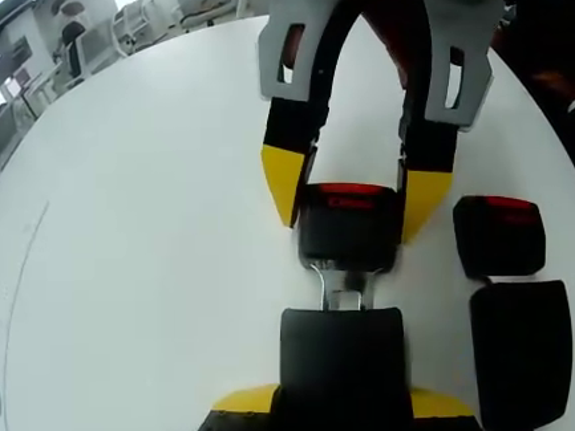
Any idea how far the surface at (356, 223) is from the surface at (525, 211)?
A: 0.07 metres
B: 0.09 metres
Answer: B
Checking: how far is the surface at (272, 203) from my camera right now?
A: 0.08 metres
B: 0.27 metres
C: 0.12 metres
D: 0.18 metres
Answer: D
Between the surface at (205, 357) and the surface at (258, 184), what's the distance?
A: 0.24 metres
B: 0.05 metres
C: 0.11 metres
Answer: C
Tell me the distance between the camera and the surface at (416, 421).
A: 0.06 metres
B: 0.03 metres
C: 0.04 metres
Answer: A
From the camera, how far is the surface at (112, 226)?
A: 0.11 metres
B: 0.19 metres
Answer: B
